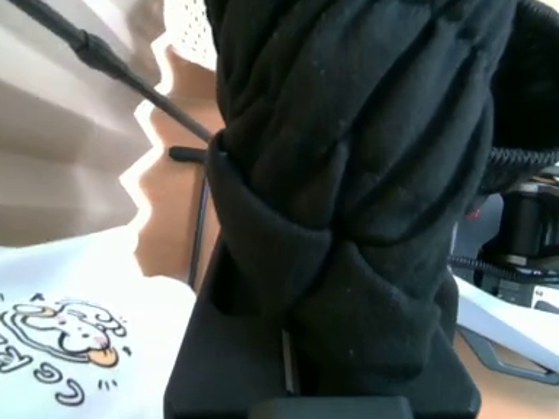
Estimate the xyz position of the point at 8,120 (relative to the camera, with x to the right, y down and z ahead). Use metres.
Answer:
(-0.449, -0.149, 0.759)

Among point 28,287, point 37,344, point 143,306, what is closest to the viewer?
point 37,344

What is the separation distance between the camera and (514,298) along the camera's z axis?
0.972m

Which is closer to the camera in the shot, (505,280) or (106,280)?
(106,280)

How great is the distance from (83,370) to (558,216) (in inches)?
35.30

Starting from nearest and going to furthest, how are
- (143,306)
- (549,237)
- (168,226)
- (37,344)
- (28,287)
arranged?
(37,344) → (28,287) → (143,306) → (549,237) → (168,226)

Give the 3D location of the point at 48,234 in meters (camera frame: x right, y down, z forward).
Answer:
(-0.416, 0.046, 0.840)

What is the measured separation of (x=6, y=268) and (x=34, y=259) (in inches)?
2.21

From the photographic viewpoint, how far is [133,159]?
123.2 cm

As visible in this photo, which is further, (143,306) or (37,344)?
(143,306)

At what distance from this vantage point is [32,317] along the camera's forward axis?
22.72 inches

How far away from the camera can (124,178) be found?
125.3cm

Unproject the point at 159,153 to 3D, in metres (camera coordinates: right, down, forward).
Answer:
(-0.333, -0.158, 1.307)

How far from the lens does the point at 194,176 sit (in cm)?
128.6

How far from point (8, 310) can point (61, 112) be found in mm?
439

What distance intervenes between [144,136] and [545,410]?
3.910 feet

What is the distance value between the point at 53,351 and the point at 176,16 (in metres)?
0.864

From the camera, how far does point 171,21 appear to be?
1115 mm

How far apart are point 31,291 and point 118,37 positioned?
0.670 metres

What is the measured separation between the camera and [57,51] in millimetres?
891

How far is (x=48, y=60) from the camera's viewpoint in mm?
866

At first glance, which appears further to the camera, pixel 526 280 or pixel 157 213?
pixel 157 213

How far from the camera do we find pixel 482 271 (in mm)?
983
